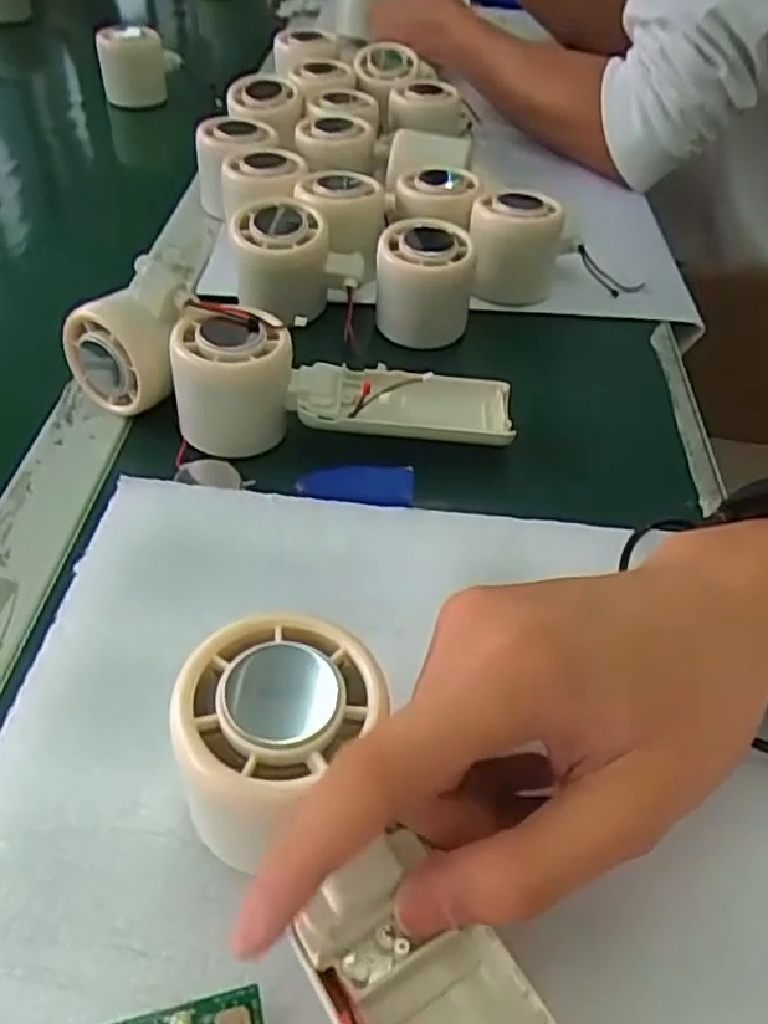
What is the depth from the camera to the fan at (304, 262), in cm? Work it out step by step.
Opposite edges: (235, 262), (364, 262)
Actual size across the line of sight ≈ 7.6 cm
Apparent size = 364 − 235 = 129 px
Focal length ≈ 820 px
Distance = focal length × actual size ÷ apparent size = 820 × 7.6 ÷ 129 = 48.3 cm
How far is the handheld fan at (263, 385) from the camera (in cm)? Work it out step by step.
Opposite edges: (173, 385), (509, 385)
Actual size across the line of sight ≈ 16.6 cm
Apparent size = 509 − 173 = 336 px
Distance = focal length × actual size ÷ apparent size = 820 × 16.6 ÷ 336 = 40.5 cm
